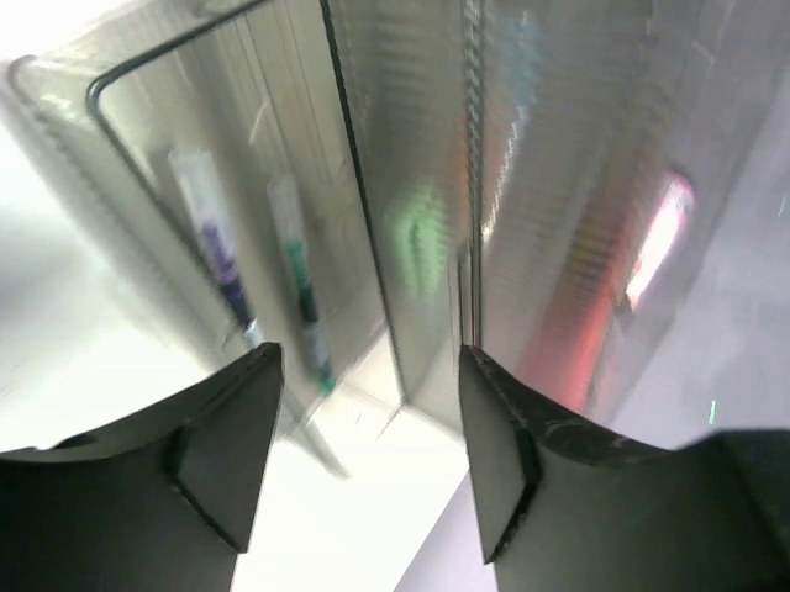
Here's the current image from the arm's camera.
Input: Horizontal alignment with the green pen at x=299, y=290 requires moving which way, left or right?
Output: left
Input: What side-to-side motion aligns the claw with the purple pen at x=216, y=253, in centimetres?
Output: left 7 centimetres
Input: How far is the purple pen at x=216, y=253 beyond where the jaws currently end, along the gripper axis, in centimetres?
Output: 7 centimetres
